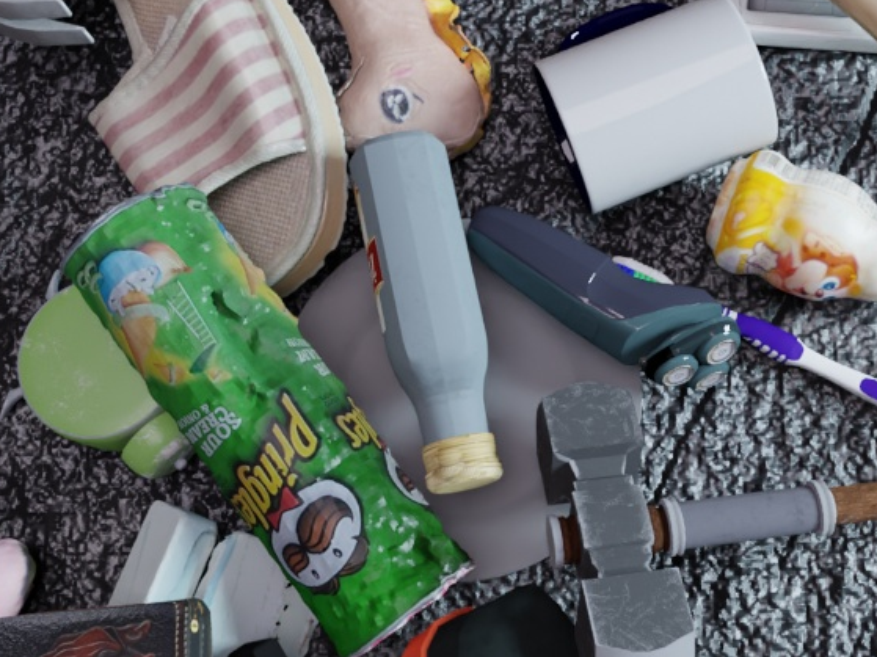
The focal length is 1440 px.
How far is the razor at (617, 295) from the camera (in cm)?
68.6
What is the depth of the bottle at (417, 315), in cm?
66.8
